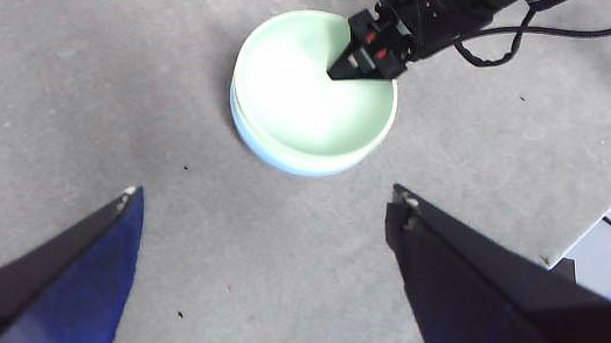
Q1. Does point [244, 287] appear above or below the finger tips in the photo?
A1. Below

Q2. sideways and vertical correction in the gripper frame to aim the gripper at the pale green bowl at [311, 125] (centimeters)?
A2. Right 3.9 centimetres, down 11.5 centimetres

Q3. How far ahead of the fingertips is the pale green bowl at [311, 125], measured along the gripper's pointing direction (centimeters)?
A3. About 31.4 centimetres

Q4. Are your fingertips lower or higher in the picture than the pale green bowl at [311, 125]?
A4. Lower

